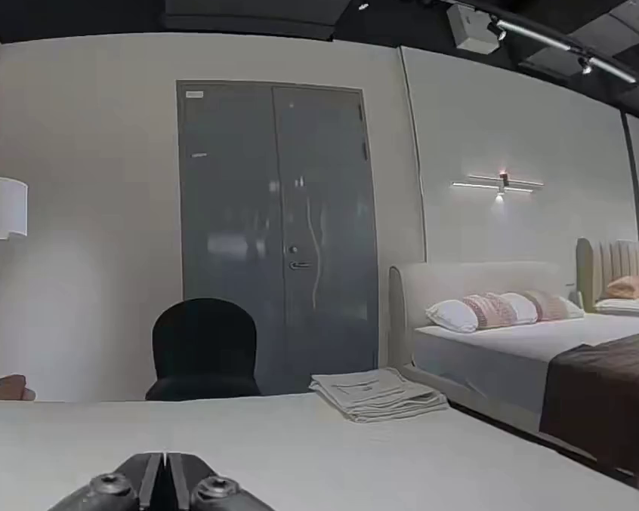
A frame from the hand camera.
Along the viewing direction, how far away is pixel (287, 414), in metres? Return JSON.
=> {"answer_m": 1.125}
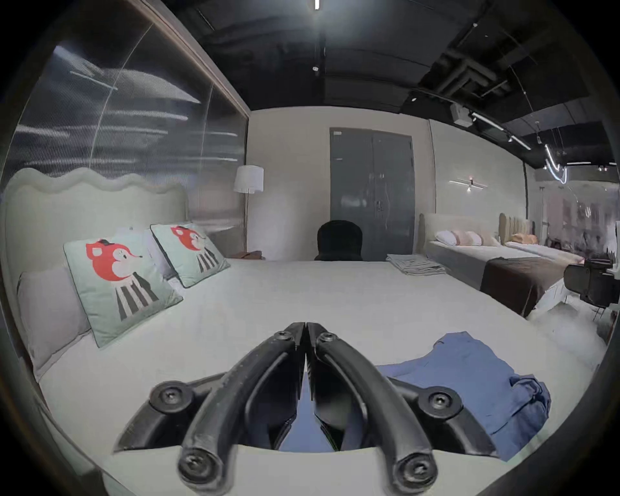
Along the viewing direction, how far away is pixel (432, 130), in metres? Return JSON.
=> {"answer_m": 2.403}
